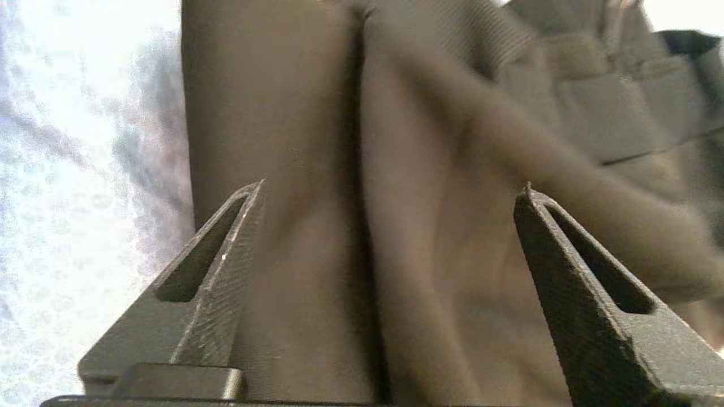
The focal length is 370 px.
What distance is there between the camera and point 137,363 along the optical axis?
0.195ft
